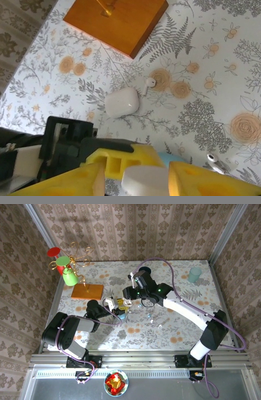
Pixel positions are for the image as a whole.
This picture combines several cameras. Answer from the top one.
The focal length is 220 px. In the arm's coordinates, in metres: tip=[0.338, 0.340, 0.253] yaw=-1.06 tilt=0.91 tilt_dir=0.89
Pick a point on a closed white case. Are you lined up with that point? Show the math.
Closed white case: at (122, 102)
Going straight down, the gripper lands at: (159, 173)
Offset right in the picture ~ -0.121 m
Offset up in the picture ~ 0.114 m
Picture right, in the arm's axes = (cos(yaw), sin(yaw)) = (cos(-1.06), sin(-1.06)) = (0.489, -0.872)
Picture up, in the arm's axes = (-sin(yaw), cos(yaw)) = (0.872, 0.489)
Move = offset right * picture right + offset up * picture up = -0.121 * (0.489, -0.872) + 0.114 * (0.872, 0.489) = (0.040, 0.161) m
Target = tip + move = (0.338, 0.340) + (0.040, 0.161) = (0.378, 0.501) m
Length of the move = sqrt(0.040**2 + 0.161**2) = 0.166 m
Lined up (within 0.02 m)? 0.166 >= 0.02, so no
